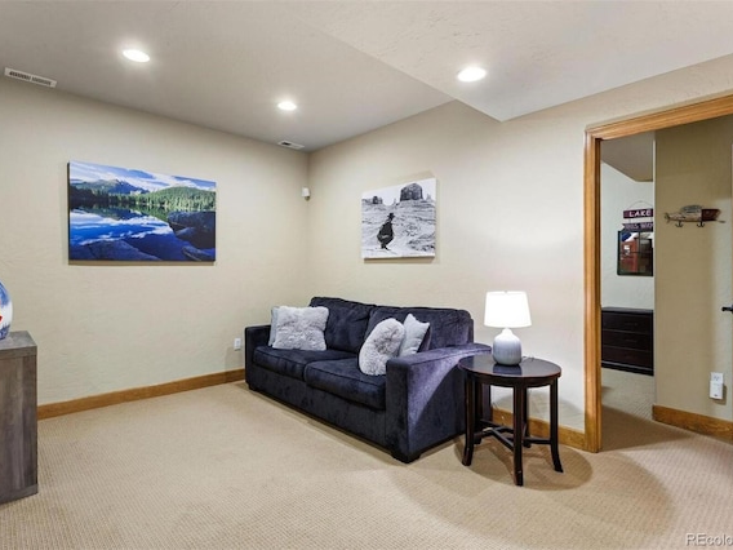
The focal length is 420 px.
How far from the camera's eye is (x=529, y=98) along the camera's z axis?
9.33ft

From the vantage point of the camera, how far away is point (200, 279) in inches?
166

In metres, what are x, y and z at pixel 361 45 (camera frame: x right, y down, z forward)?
(-0.02, -1.14, 2.12)

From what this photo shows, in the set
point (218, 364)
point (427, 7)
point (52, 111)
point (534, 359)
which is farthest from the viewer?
point (218, 364)

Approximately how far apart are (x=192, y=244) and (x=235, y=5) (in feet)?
7.96

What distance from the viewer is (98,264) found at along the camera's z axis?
357 centimetres

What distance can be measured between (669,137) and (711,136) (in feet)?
0.84

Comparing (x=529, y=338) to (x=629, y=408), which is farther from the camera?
(x=629, y=408)

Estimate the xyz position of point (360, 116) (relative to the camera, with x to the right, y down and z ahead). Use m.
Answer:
(-0.06, -1.47, 3.94)

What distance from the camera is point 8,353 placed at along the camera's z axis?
7.04ft

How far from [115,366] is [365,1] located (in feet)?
11.5

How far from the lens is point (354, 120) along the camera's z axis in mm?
4045

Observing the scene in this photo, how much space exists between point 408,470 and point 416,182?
95.8 inches

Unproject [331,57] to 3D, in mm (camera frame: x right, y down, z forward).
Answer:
(-239, -1451, 2825)

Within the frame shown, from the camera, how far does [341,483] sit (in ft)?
7.72

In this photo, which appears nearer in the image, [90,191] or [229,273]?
[90,191]

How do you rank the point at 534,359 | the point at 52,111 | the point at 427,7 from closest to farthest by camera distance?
1. the point at 427,7
2. the point at 534,359
3. the point at 52,111

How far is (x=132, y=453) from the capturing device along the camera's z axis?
8.91ft

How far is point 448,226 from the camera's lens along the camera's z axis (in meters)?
3.65

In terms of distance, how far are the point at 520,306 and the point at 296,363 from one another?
1830 mm

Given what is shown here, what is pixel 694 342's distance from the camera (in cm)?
324

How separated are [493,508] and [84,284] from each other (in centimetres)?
347
